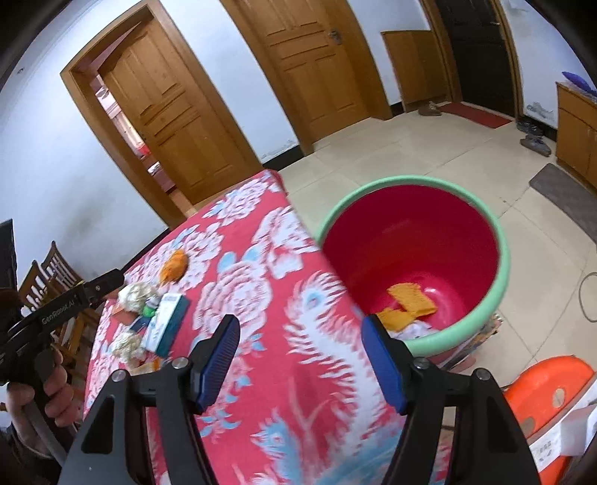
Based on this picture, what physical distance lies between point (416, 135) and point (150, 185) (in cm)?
218.3

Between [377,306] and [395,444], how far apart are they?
329 mm

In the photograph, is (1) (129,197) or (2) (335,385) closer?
(2) (335,385)

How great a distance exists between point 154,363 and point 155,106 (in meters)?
2.155

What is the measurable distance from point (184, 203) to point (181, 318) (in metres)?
2.424

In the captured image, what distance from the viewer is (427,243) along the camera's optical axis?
0.350 metres

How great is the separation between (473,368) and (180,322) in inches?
28.77

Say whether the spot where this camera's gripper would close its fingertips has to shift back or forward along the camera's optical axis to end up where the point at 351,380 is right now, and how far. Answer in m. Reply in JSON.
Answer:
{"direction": "forward", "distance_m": 0.019}

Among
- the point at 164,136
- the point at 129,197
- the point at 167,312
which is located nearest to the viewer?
the point at 167,312

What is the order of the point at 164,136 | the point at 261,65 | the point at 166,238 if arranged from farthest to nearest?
the point at 164,136 > the point at 261,65 > the point at 166,238

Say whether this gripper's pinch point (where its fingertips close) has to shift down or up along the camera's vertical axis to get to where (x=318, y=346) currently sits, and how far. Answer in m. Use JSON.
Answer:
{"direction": "down", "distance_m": 0.035}

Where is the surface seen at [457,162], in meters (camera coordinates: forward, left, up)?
(1.037, -0.943, 0.578)

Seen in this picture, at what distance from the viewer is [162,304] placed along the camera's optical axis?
10.90 inches

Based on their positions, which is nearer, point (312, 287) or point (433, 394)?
point (433, 394)

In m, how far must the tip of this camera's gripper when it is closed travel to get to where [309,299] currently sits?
0.083

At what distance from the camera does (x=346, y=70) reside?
1.578 m

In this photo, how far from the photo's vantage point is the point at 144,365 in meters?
0.214

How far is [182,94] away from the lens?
52.67 inches

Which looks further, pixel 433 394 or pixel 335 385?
pixel 335 385

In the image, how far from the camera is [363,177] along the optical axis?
1285 millimetres

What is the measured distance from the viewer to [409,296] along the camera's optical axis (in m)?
0.400

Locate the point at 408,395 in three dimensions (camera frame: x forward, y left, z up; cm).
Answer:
(6.1, -3.6, -4.5)

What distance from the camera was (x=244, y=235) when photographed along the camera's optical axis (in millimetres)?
329

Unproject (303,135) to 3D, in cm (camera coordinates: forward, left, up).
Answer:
(170.4, -3.7, 102.4)

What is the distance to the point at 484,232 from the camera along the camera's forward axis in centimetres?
20.8

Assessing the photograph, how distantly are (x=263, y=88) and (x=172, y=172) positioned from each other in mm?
1199

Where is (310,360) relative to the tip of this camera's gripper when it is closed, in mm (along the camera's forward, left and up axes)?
(43, -8, -45)
